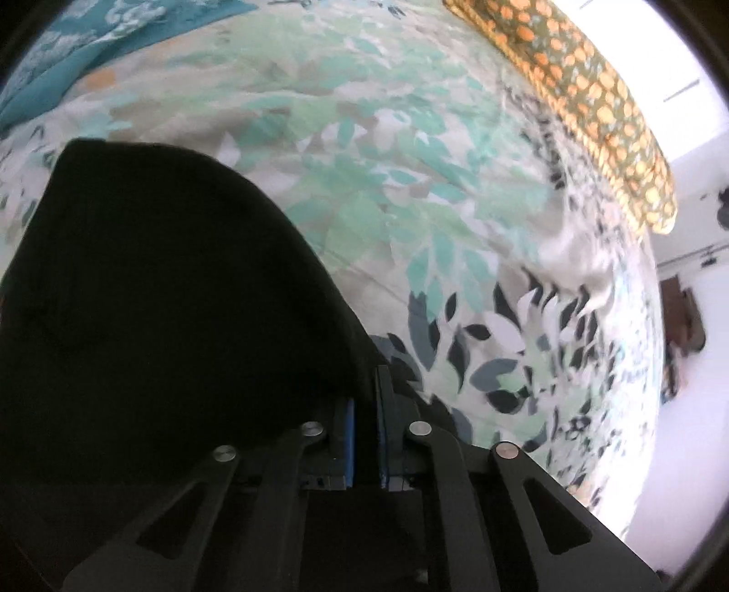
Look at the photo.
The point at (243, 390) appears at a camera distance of 0.108 metres.
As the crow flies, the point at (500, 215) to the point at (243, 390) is 0.263 metres.
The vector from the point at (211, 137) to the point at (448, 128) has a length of 0.226 metres.
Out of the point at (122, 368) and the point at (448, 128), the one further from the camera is the point at (448, 128).
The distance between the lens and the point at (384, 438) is 0.076 metres.
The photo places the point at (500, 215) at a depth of 0.244 metres.
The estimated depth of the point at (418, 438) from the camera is 0.071 metres.
